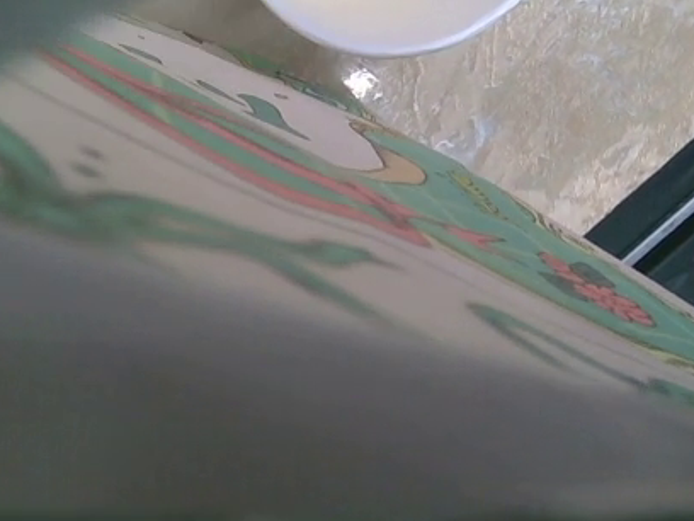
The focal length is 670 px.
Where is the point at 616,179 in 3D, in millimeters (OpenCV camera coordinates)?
(130, -39, 319)

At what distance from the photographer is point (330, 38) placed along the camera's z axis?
16.4 centimetres

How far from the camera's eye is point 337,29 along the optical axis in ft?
0.571

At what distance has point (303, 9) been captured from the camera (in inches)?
6.64

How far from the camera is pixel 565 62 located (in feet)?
0.948

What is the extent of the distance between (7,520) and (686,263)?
0.363 meters

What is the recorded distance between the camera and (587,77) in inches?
11.56

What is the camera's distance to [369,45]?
16.6cm

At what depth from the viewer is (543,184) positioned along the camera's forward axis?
1.025 ft

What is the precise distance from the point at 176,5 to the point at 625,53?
19.6 centimetres

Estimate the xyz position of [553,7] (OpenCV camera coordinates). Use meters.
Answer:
(0.088, -0.108, 0.277)

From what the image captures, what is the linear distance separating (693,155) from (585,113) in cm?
6.6

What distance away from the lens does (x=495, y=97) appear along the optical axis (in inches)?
11.41

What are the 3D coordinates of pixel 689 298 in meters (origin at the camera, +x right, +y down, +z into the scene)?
(0.177, 0.019, 0.347)

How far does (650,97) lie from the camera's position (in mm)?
304
